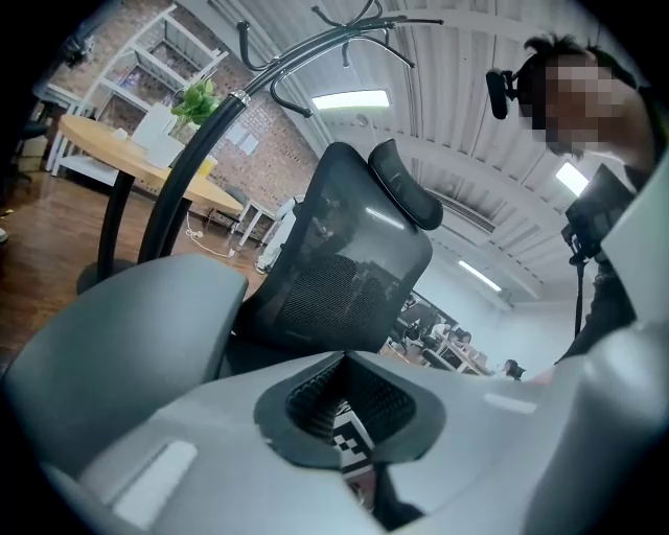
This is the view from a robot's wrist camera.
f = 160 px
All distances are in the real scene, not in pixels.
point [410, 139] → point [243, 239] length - 2.9 metres
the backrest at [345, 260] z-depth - 0.4 metres
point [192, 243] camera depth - 1.4 metres
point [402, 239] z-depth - 0.5 metres
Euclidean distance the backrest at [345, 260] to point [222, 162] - 2.8 metres
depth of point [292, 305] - 0.3 metres
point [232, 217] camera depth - 2.0 metres
